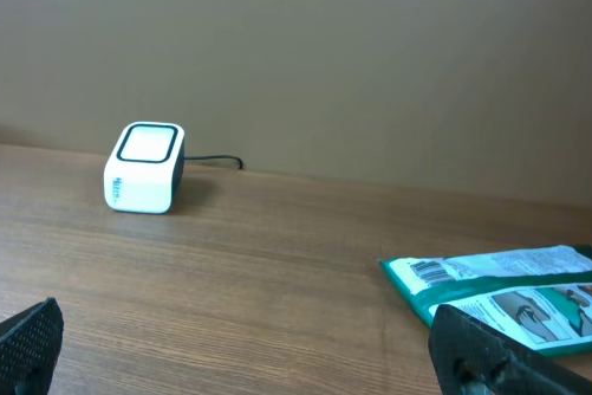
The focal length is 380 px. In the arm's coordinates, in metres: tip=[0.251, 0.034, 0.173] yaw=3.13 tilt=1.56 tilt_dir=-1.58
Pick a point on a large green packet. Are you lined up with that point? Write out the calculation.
Large green packet: pixel (545, 293)
Going straight down, the gripper lands: below the picture
Offset right in the picture: about 0.293 m
Offset up in the picture: about 0.213 m
Picture right, in the arm's axes = (cos(yaw), sin(yaw)) = (cos(3.13), sin(3.13)) = (-1.000, 0.012)
Picture up, in the arm's axes = (-sin(yaw), cos(yaw)) = (-0.012, -1.000)
Move = offset right * picture right + offset up * picture up = 0.293 * (-1.000, 0.012) + 0.213 * (-0.012, -1.000) = (-0.296, -0.209) m
Goal = tip + move = (0.251, 0.034) + (-0.296, -0.209) = (-0.045, -0.175) m
Distance to move = sqrt((-0.296)^2 + (-0.209)^2) = 0.362 m
Lined up (within 0.02 m)? 0.362 >= 0.02, so no
